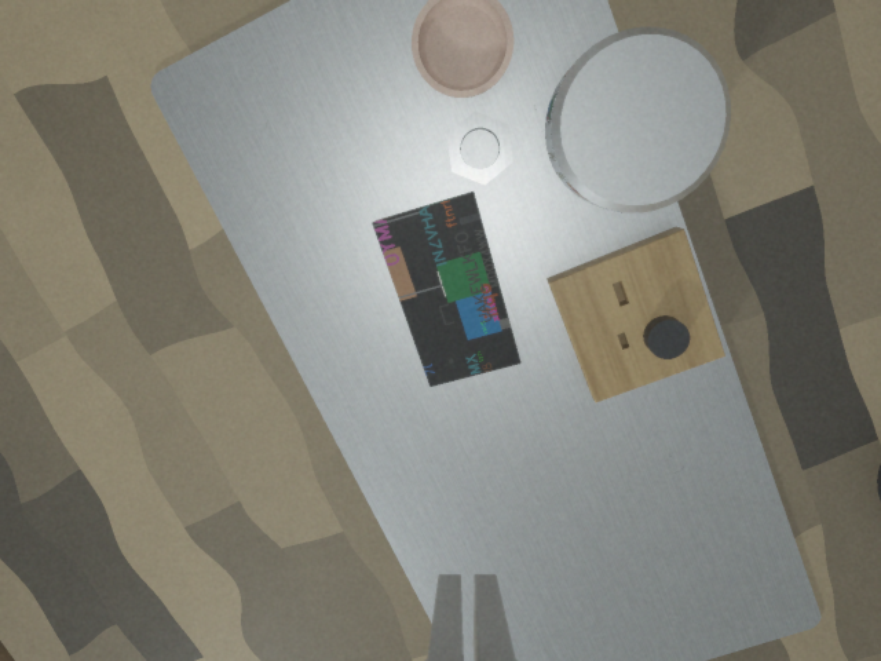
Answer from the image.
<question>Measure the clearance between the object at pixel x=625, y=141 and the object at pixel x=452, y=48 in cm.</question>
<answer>3</answer>
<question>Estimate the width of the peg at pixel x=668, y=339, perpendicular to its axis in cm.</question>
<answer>2</answer>
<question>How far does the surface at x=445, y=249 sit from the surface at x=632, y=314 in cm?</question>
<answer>11</answer>
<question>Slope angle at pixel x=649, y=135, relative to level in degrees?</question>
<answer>0</answer>
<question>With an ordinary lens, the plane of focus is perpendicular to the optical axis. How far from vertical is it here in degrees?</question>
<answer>74</answer>
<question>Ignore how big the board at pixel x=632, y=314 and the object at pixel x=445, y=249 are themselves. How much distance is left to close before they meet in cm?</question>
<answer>3</answer>
